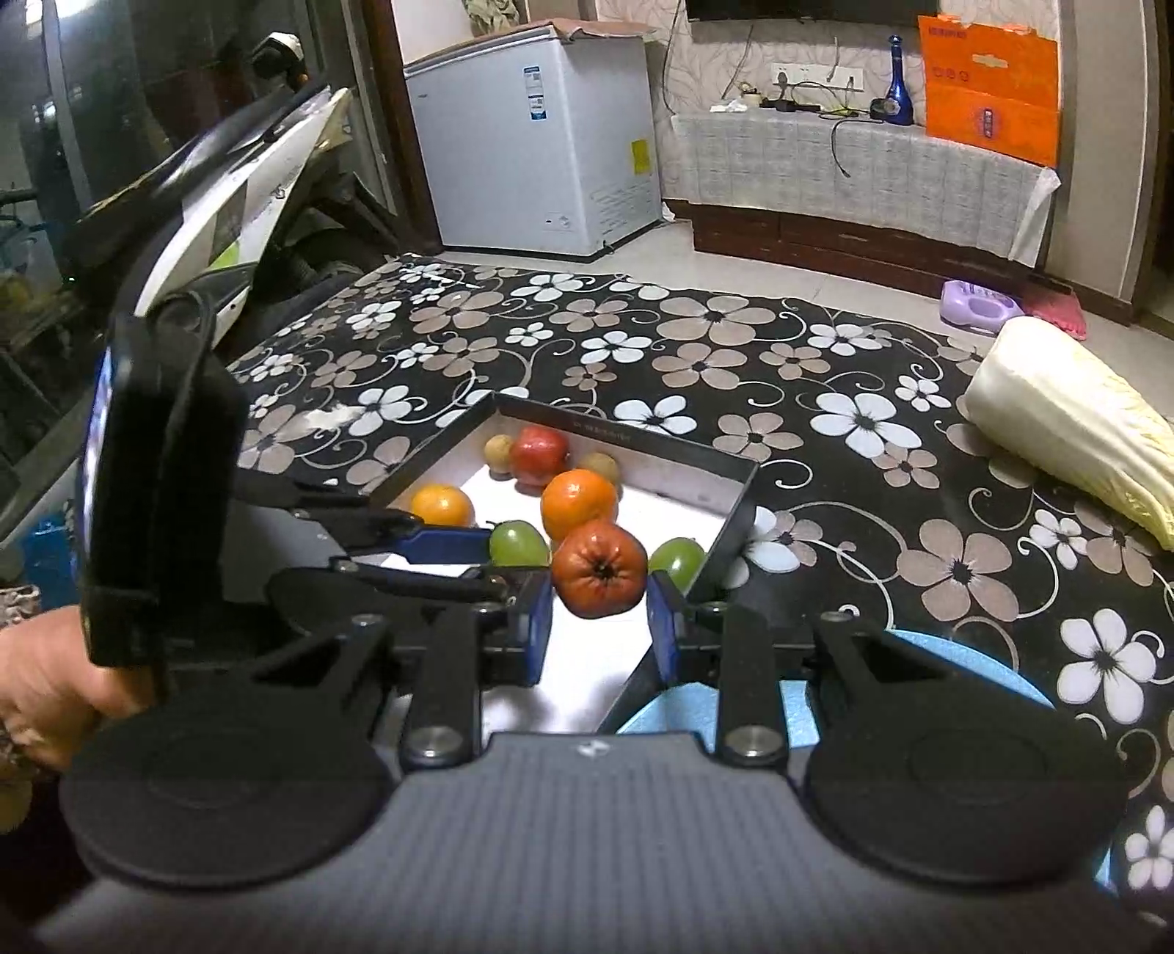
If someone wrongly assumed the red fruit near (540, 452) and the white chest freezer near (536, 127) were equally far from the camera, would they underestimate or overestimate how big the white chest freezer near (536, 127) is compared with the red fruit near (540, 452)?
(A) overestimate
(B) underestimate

(B) underestimate

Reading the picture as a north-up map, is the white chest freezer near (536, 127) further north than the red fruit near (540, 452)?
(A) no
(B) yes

(B) yes

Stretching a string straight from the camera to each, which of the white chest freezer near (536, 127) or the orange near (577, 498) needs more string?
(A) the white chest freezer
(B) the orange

(A) the white chest freezer

